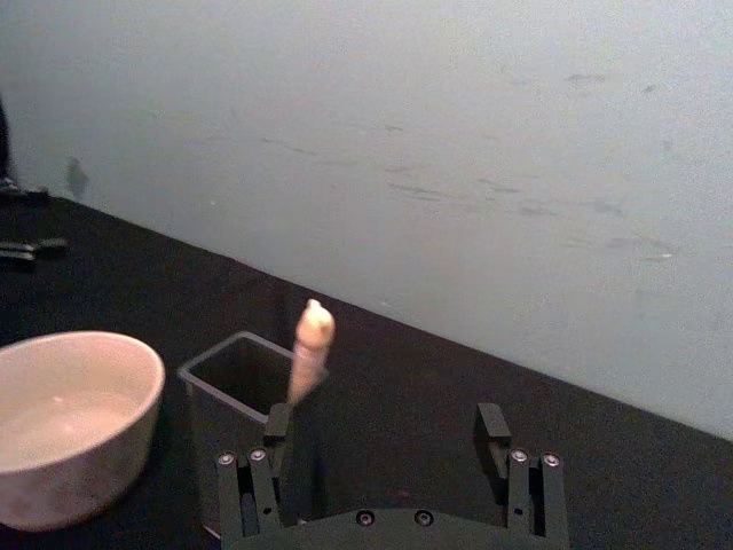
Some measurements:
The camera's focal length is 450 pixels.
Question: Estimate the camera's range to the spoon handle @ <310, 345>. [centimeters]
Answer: Roughly 22.1 centimeters

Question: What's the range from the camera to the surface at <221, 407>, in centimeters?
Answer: Roughly 22.1 centimeters

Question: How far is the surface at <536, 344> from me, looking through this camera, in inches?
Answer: Roughly 18.5 inches

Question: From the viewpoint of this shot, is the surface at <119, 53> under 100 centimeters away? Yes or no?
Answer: Yes

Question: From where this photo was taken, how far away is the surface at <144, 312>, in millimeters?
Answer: Roughly 505 millimeters

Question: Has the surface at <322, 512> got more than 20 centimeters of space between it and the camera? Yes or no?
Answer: Yes

